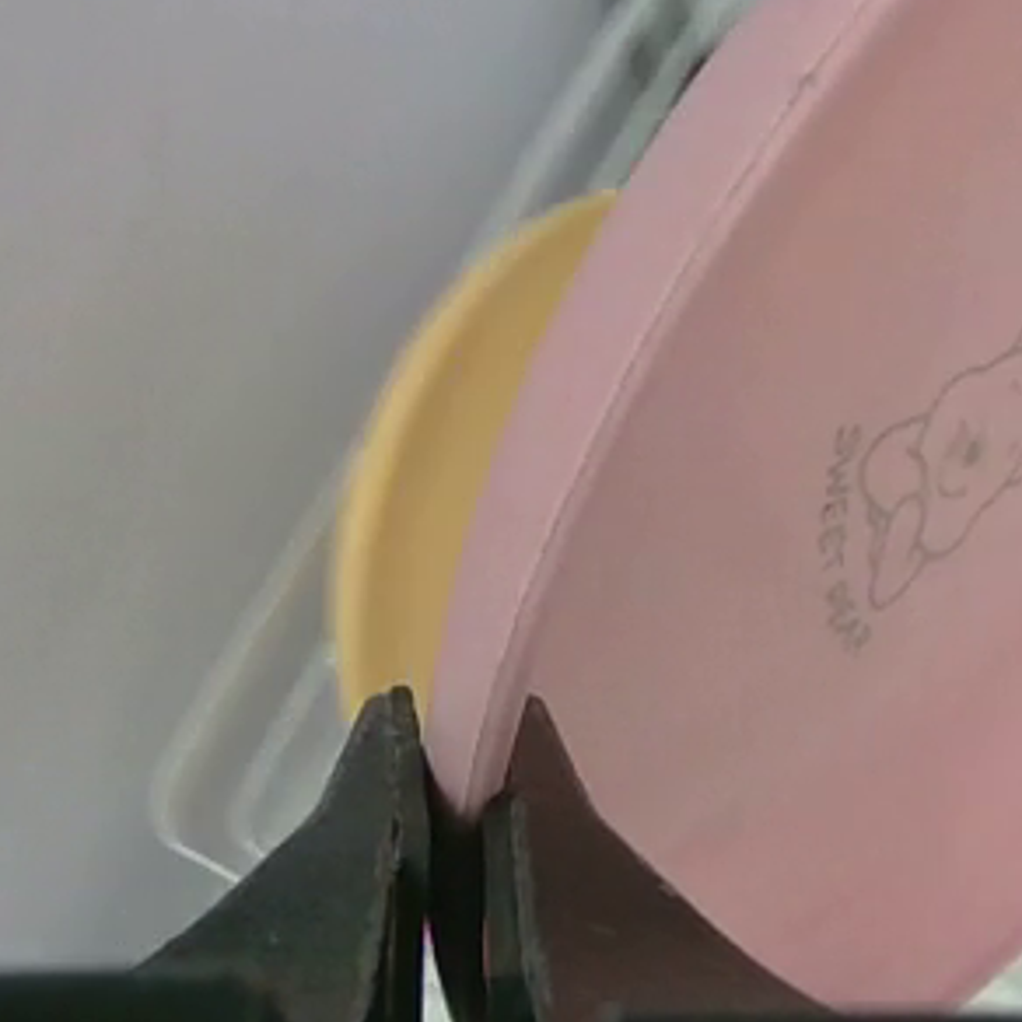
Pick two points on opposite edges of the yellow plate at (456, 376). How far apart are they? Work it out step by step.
True size ≈ 12.6 cm
Opposite edges: (346, 704), (521, 227)
Size in pixels = √((521 - 346)² + (704 - 227)²) = 508 px
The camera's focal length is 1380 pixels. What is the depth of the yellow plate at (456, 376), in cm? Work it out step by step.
Distance = focal length · true size / size in pixels = 1380 · 12.6 / 508 = 34.2 cm
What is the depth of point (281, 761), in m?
0.54
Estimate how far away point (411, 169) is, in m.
0.51
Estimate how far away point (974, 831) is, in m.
0.23
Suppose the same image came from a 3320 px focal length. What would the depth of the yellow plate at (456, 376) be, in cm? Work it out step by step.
Distance = focal length · true size / size in pixels = 3320 · 12.6 / 508 = 82.3 cm
